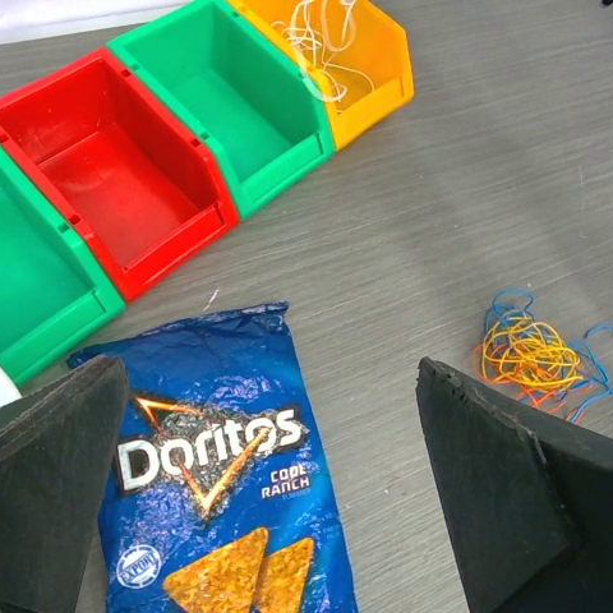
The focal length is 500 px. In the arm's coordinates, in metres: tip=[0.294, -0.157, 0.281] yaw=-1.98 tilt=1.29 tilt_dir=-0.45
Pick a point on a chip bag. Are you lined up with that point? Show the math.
Chip bag: at (220, 522)
Spot straight below the gripper: (230, 463)
Offset right in the image ≈ -0.005 m
Offset up in the image ≈ -0.040 m
Image right, in the arm's axes = (cos(yaw), sin(yaw)) = (cos(-1.98), sin(-1.98)) = (-0.398, -0.917)
Image up, in the arm's axes = (-sin(yaw), cos(yaw)) = (0.917, -0.398)
Move = offset right × image right + offset up × image up = -0.005 × (-0.398, -0.917) + (-0.040) × (0.917, -0.398) = (-0.035, 0.021) m
Goal = tip + move = (0.294, -0.157) + (-0.035, 0.021) = (0.259, -0.136) m
Length of the move = √((-0.035)² + 0.021²) = 0.041 m
Lined up (within 0.02 m)? 0.041 ≥ 0.02, so no
